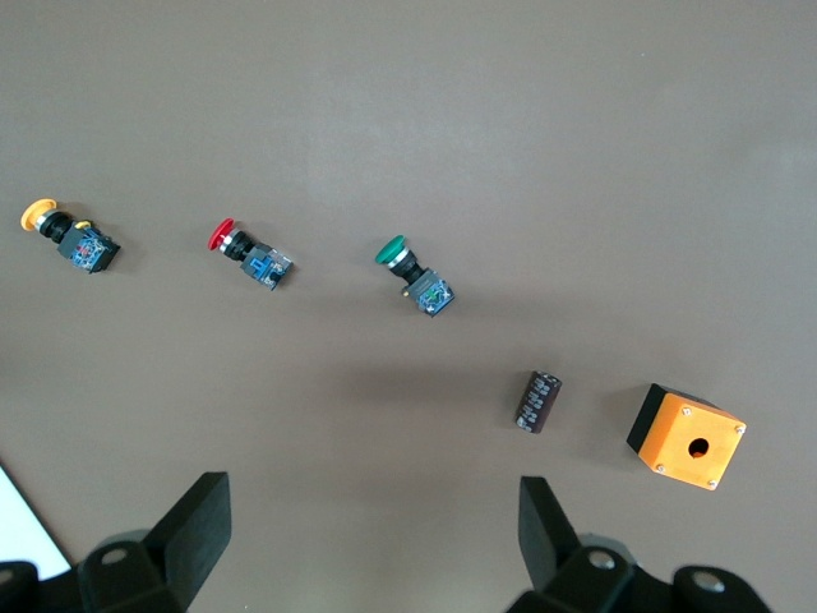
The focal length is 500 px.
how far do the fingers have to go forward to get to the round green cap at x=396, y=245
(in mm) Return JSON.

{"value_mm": 342}

